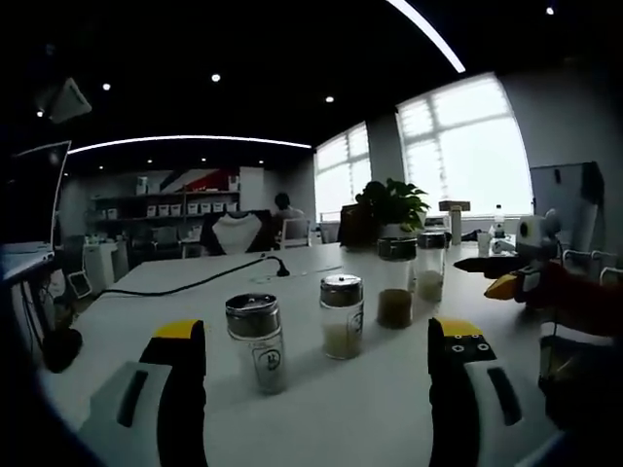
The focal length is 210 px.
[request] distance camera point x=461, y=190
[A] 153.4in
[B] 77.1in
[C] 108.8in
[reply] B
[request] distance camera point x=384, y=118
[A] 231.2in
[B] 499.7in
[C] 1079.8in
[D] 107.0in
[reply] D
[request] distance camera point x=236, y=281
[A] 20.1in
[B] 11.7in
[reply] A
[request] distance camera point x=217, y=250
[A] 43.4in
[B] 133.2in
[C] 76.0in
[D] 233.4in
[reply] A
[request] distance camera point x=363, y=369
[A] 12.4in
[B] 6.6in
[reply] B
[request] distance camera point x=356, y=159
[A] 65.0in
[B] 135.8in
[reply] B
